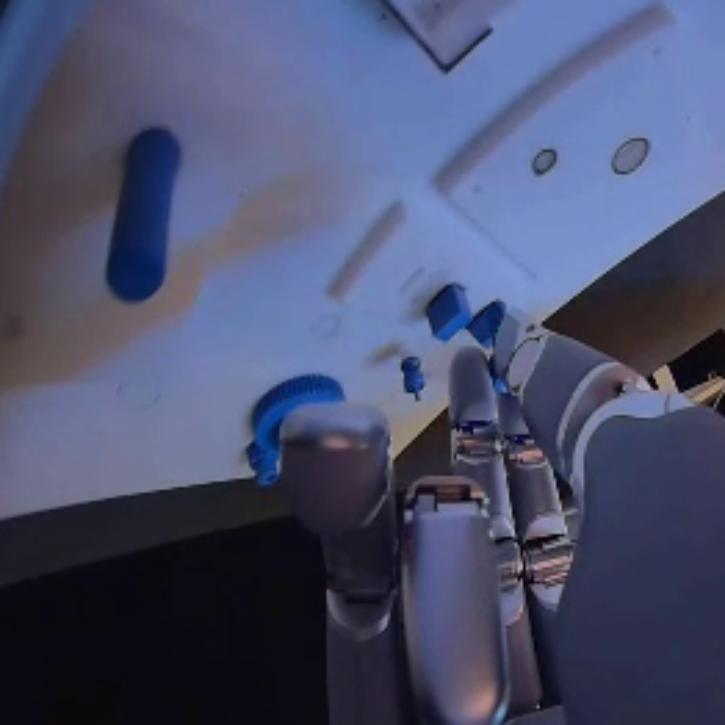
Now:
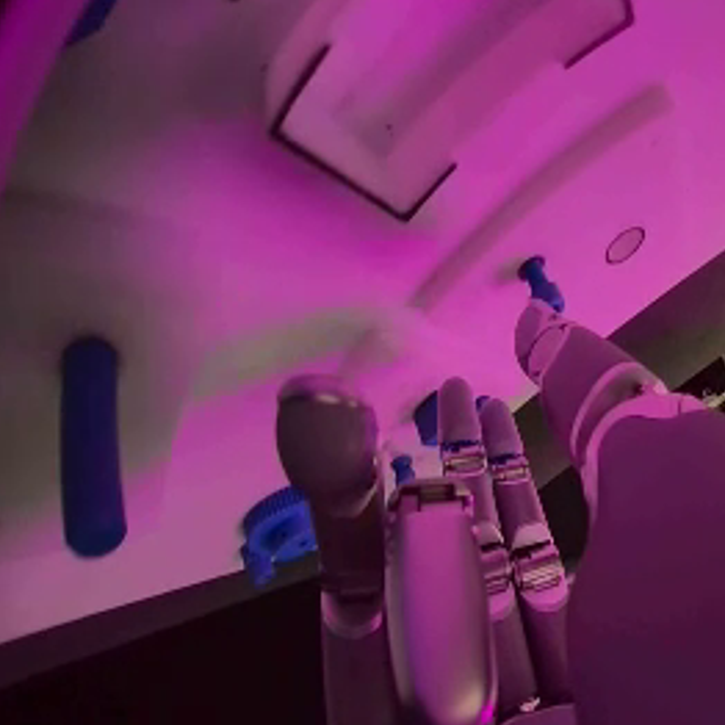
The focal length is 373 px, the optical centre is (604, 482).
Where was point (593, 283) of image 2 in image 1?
[600, 192]
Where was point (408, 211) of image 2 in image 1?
[449, 64]
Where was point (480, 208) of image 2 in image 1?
[503, 94]
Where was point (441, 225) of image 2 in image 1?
[469, 105]
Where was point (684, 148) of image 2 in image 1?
[685, 68]
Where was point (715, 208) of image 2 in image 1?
[716, 139]
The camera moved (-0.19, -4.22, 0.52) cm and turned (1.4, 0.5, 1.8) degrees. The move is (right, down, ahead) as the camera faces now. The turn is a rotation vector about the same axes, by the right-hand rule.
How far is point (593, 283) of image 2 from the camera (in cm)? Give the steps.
Same point in image 1: (600, 192)
Lens distortion: too large to triangulate
Estimated depth ≈ 18.8 cm
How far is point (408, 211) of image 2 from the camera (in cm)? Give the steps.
Same point in image 1: (449, 64)
Lens distortion: too large to triangulate
Estimated depth ≈ 7.3 cm
